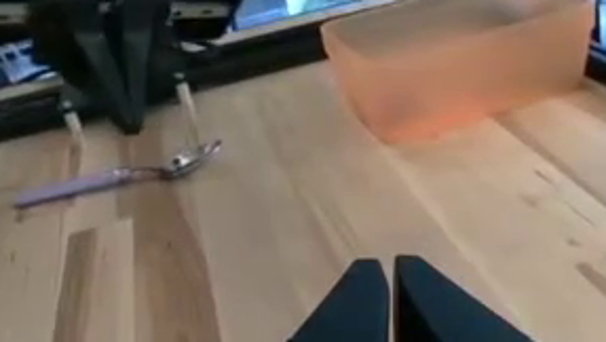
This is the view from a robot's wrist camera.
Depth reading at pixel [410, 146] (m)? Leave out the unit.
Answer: 0.490
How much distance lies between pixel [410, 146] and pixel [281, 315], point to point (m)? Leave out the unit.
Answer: 0.187
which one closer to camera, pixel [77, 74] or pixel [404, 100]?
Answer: pixel [77, 74]
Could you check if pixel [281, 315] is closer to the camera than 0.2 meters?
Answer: No
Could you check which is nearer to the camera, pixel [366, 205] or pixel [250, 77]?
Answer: pixel [366, 205]
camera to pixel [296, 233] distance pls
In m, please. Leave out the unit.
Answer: 0.420
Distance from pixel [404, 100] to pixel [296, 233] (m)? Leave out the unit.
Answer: 0.133
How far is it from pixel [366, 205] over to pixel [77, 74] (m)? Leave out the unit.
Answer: 0.188
